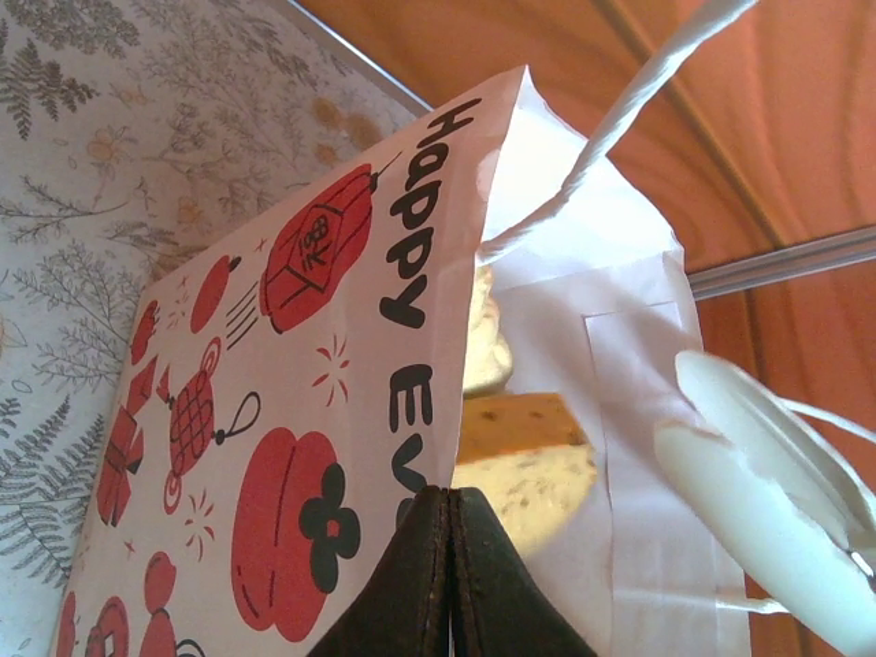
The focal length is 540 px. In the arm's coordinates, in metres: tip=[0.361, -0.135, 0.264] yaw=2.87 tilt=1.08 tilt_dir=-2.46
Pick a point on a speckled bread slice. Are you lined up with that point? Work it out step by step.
Speckled bread slice: at (527, 452)
Where the gripper would land, going straight down: (325, 512)
Offset right in the image ≈ 0.072 m
Offset up in the image ≈ 0.018 m
Image right, in the arm's axes = (cos(yaw), sin(yaw)) = (cos(2.87), sin(2.87)) = (-0.963, 0.268)
Image up, in the arm's axes = (-sin(yaw), cos(yaw)) = (-0.268, -0.963)
Move = offset right × image right + offset up × image up = 0.072 × (-0.963, 0.268) + 0.018 × (-0.268, -0.963) = (-0.074, 0.002) m
Target = tip + move = (0.361, -0.135) + (-0.074, 0.002) = (0.287, -0.133) m
Distance to move = √((-0.074)² + 0.002²) = 0.074 m
Lined up (within 0.02 m)? 0.074 ≥ 0.02, so no
